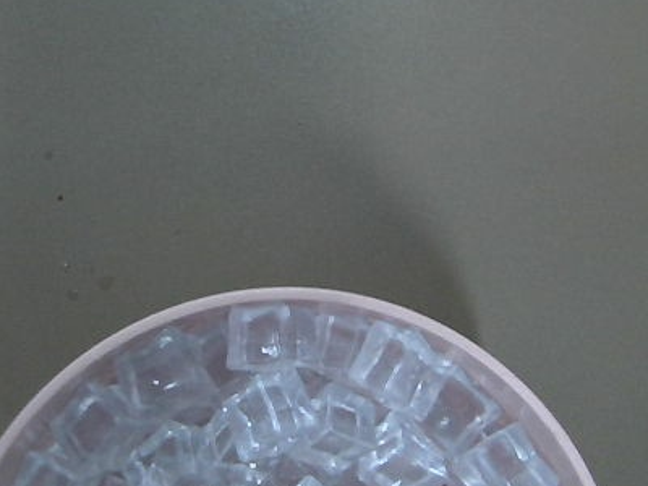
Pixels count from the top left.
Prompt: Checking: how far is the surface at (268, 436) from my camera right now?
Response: about 25.5 centimeters

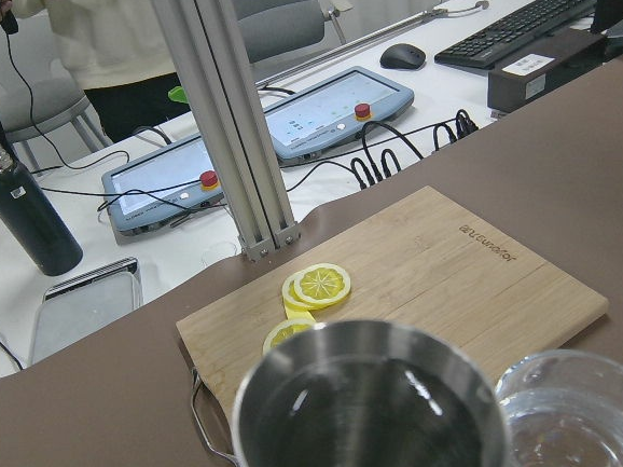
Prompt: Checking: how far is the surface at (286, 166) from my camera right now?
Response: about 91.5 centimeters

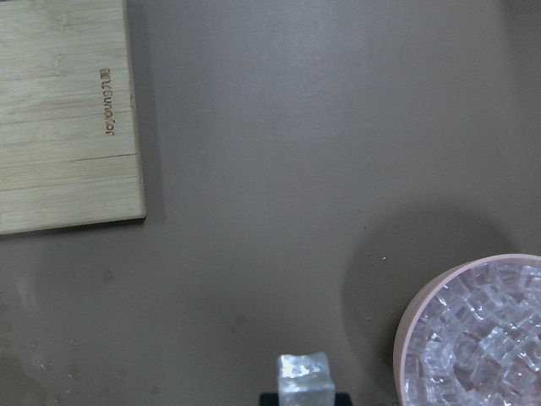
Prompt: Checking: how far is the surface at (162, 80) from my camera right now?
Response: about 41.8 centimeters

